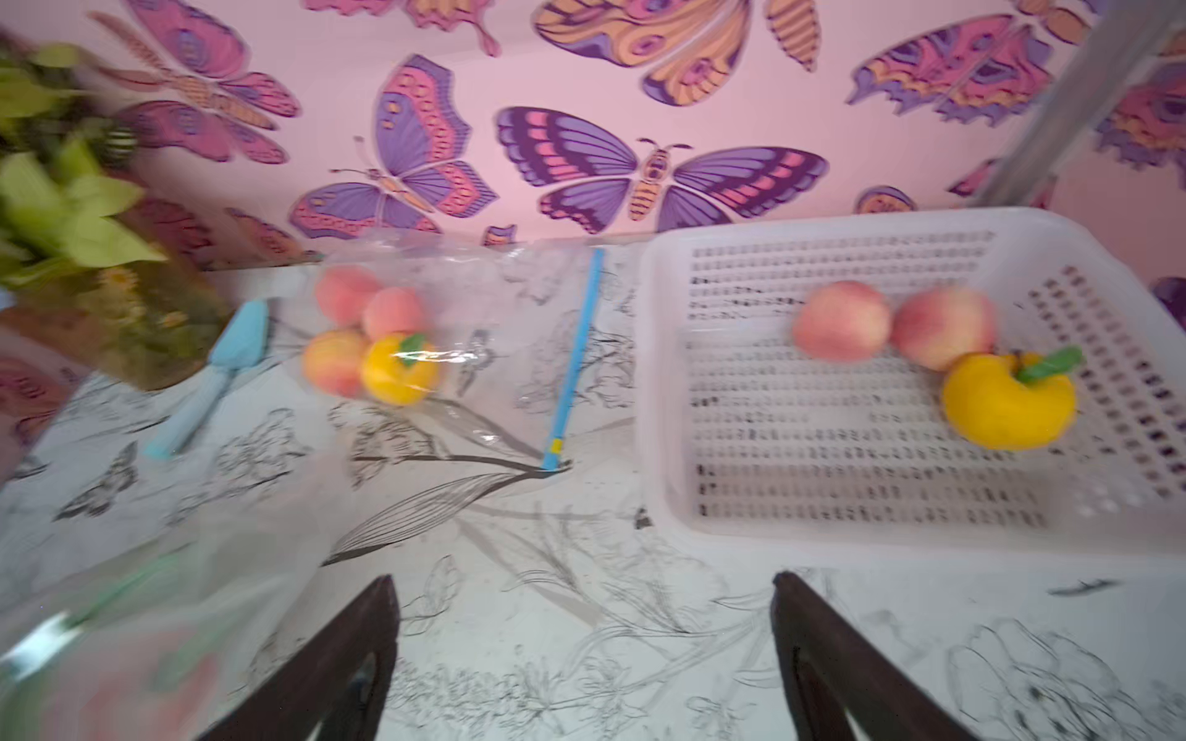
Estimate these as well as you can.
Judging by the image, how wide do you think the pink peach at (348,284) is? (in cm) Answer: 5.9 centimetres
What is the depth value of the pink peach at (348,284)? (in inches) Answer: 18.0 inches
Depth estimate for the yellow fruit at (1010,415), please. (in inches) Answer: 11.9 inches
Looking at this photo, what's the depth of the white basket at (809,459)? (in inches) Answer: 14.3 inches
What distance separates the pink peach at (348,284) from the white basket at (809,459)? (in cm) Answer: 49.1 centimetres
